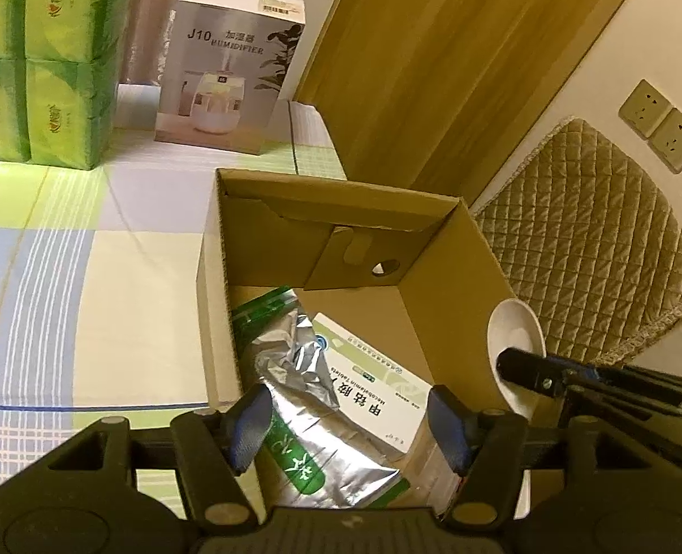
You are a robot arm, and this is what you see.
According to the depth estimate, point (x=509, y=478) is 6.7cm from the camera.
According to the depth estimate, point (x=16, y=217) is 31.4cm from the camera.
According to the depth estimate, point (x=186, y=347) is 31.7cm from the camera.
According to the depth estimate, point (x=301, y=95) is 60.3cm from the camera.
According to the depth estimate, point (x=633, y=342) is 52.6cm from the camera.
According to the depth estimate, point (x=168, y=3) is 99.8cm from the camera.
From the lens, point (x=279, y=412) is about 23.5cm away.
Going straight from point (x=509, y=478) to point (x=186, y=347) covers 29.3cm.
